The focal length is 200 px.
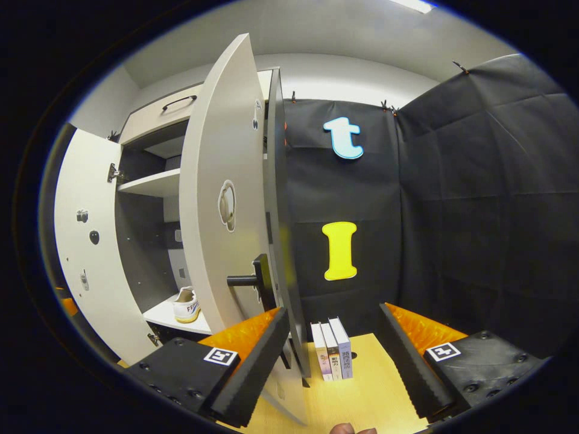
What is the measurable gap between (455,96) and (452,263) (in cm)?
84.8

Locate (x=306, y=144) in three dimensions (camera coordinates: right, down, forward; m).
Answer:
(0.070, -0.410, 0.911)

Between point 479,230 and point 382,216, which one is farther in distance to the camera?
point 382,216

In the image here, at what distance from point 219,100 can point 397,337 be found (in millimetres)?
243

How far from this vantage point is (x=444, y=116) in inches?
21.19

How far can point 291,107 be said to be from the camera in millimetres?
928

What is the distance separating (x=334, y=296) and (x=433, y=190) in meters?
0.781

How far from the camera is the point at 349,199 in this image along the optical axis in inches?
36.14

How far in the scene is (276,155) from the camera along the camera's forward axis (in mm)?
399

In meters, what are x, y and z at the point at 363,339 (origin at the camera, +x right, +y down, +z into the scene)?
(0.318, 0.664, 0.695)

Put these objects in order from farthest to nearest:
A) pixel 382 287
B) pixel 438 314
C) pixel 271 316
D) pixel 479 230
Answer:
pixel 382 287, pixel 438 314, pixel 479 230, pixel 271 316

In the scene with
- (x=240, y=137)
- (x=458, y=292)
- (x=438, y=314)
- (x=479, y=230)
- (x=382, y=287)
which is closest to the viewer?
(x=240, y=137)

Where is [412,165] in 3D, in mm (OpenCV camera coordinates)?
(636, -322, 846)

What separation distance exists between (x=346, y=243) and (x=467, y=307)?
681mm

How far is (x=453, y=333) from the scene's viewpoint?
0.057 m

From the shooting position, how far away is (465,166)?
1.606 feet

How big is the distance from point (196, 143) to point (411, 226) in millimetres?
1044

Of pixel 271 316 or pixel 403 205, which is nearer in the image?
pixel 271 316

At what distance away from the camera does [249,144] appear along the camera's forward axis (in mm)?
269

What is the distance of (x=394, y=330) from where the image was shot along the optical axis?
8.4 centimetres

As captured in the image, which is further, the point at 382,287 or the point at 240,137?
the point at 382,287

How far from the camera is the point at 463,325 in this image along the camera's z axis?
43.1 centimetres

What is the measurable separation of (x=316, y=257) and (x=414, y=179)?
0.679 m
